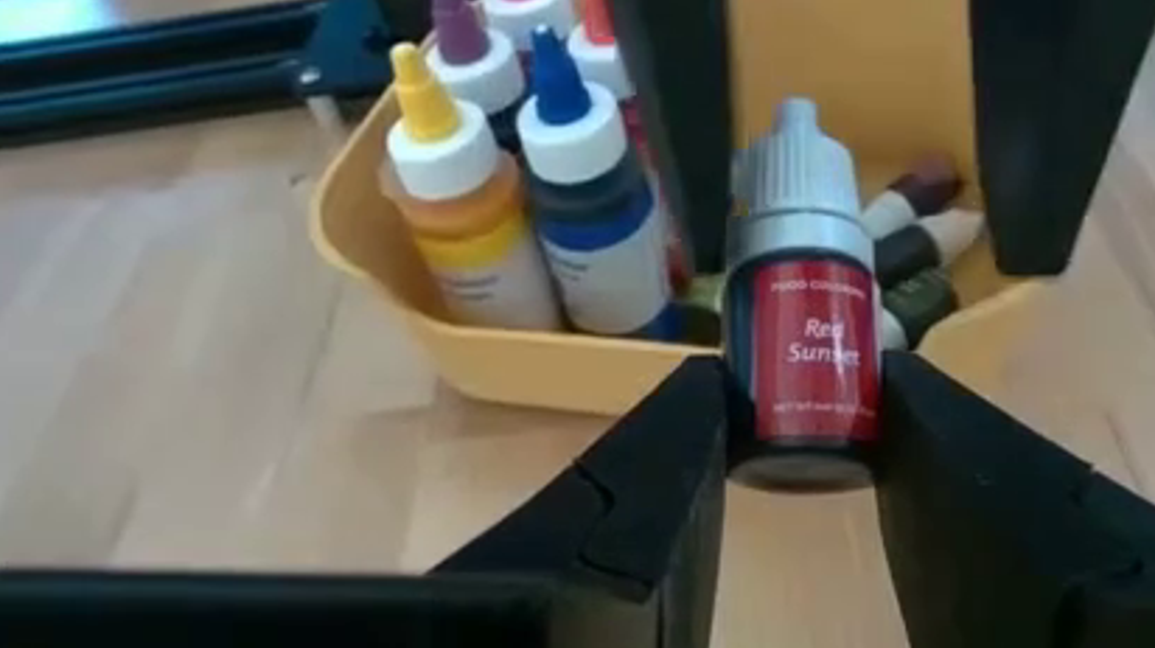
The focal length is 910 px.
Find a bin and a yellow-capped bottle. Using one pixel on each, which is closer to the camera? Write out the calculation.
Bin: at (845, 43), depth ≈ 31.0 cm
Yellow-capped bottle: at (452, 186), depth ≈ 24.4 cm
Comparison: 24.4 < 31.0
Closer: yellow-capped bottle
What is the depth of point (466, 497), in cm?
27.7
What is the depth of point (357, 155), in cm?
27.5
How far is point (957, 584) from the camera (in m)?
0.075
